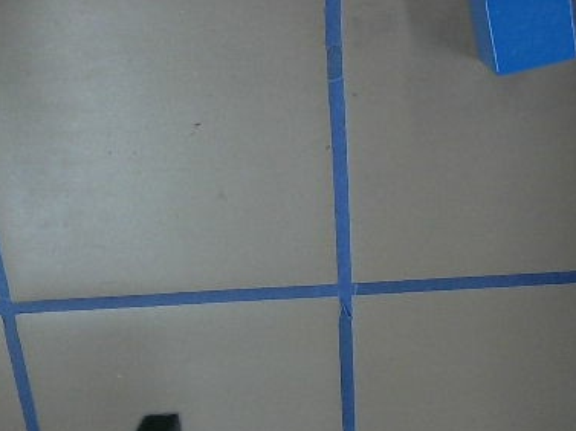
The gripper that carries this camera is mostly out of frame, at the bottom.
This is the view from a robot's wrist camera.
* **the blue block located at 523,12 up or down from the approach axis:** Up.
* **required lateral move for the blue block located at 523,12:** Right.
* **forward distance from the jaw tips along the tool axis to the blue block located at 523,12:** 0.260 m.
